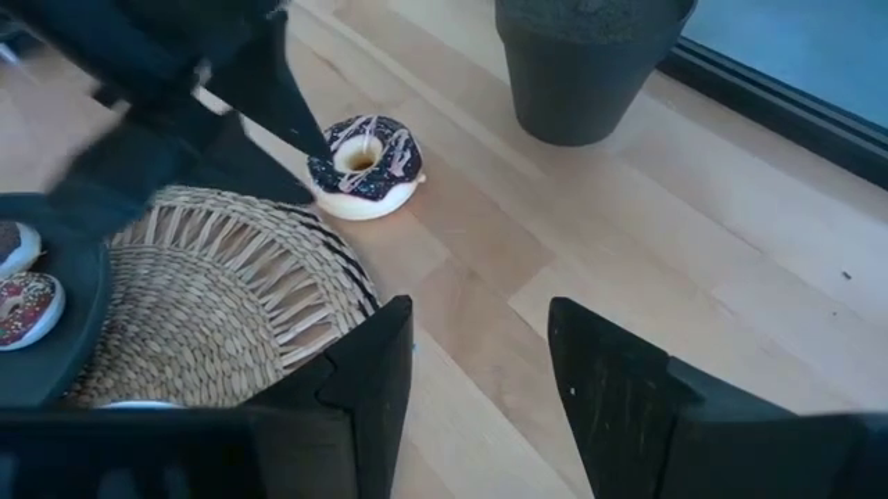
- Would a person carrying the chocolate-and-cream donut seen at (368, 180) over to the round dark plate seen at (42, 368) have to move it toward the right or the left side of the photo?
- left
- Toward the chocolate-and-cream donut, does the round dark plate seen at (42, 368) need to move up or down in the image?
- up
